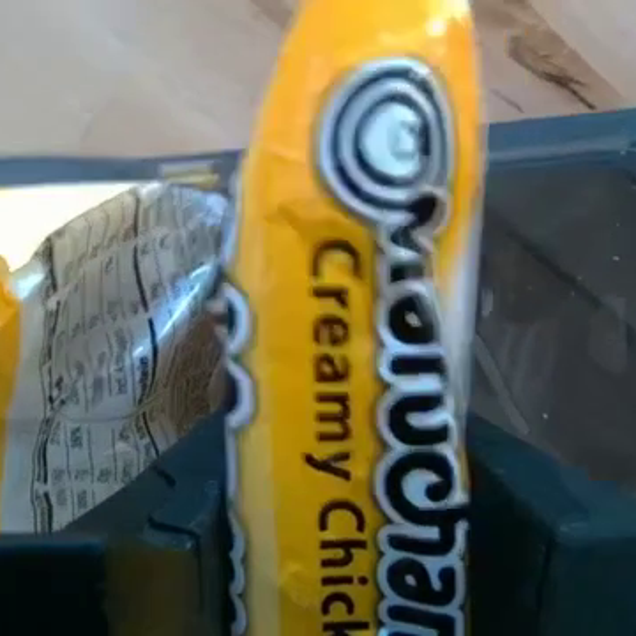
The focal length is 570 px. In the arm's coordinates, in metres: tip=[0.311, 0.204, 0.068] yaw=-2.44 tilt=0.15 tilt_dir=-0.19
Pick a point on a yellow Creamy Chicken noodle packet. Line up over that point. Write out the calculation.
Yellow Creamy Chicken noodle packet: at (366, 283)
Going straight down, the gripper lands at: (343, 415)
Offset right in the picture ≈ 0.002 m
Offset up in the picture ≈ 0.033 m
Picture right, in the arm's axes = (cos(yaw), sin(yaw)) = (cos(-2.44), sin(-2.44)) = (-0.764, -0.645)
Picture up, in the arm's axes = (-sin(yaw), cos(yaw)) = (0.645, -0.764)
Move = offset right * picture right + offset up * picture up = 0.002 * (-0.764, -0.645) + 0.033 * (0.645, -0.764) = (0.020, -0.027) m
New position = tip + move = (0.311, 0.204) + (0.020, -0.027) = (0.331, 0.177) m
Length of the move = sqrt(0.020^2 + (-0.027)^2) = 0.034 m
Already lined up (within 0.02 m)? 0.034 >= 0.02, so no
